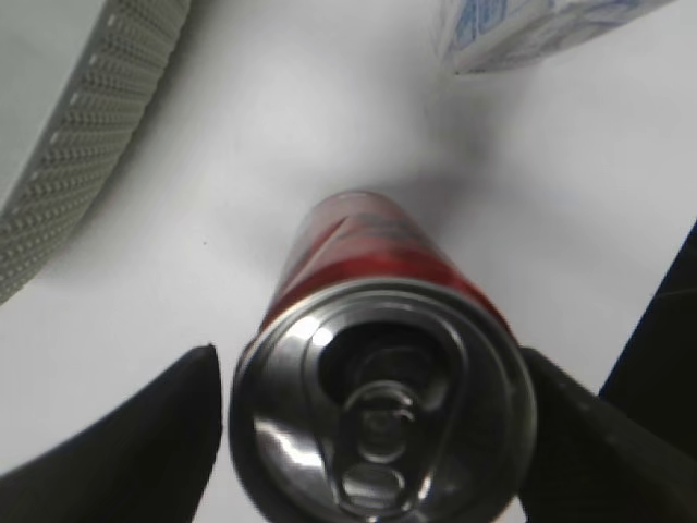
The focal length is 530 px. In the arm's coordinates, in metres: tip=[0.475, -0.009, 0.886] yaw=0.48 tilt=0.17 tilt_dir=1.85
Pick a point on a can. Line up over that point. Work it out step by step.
Can: pixel (380, 392)
Spot straight below the gripper: (358, 384)
Gap right in the image ≈ 0.002 m
Gap up in the image ≈ 0.014 m
Image right, in the arm's axes = (cos(yaw), sin(yaw)) = (cos(0.48), sin(0.48)) = (0.887, 0.462)
Image up, in the arm's axes = (-sin(yaw), cos(yaw)) = (-0.462, 0.887)
Move = gap right × image right + gap up × image up = 0.002 × (0.887, 0.462) + 0.014 × (-0.462, 0.887) = (-0.005, 0.013) m
Goal = tip + move = (0.475, -0.009) + (-0.005, 0.013) = (0.470, 0.004) m
Distance to move = √((-0.005)² + 0.013²) = 0.014 m
Lined up to begin with (within 0.02 m)? 0.014 < 0.02, so yes
